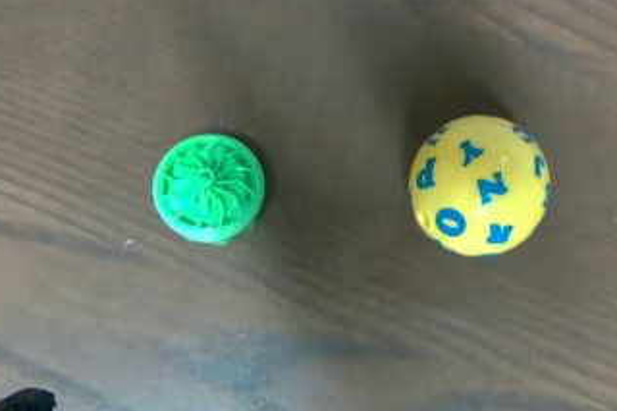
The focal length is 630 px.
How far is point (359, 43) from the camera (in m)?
0.34
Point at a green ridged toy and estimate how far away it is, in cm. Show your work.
Position in the image: (209, 186)
Opposite edges: (153, 189), (263, 189)
Size in pixels = 263 − 153 = 110 px
Actual size ≈ 5.1 cm
Distance = focal length × actual size / size in pixels = 630 × 5.1 / 110 = 29.2 cm
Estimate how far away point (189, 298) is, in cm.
30.6
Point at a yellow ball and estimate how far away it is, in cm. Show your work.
Position in the image: (479, 182)
Opposite edges: (430, 235), (529, 136)
Size in pixels = √((529 − 430)² + (235 − 136)²) = 140 px
Actual size ≈ 6.2 cm
Distance = focal length × actual size / size in pixels = 630 × 6.2 / 140 = 27.9 cm
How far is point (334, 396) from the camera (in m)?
0.30
